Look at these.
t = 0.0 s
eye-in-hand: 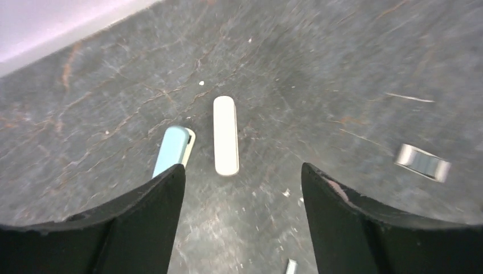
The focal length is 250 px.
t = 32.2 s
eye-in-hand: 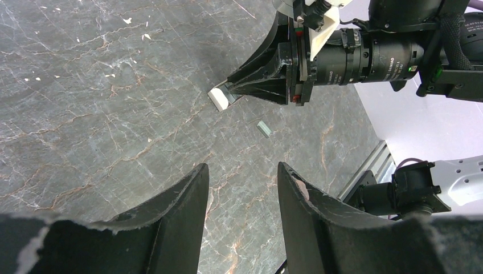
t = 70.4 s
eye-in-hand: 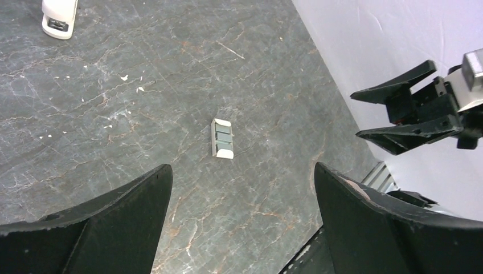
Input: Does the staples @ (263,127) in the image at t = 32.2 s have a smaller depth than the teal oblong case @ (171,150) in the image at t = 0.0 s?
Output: no
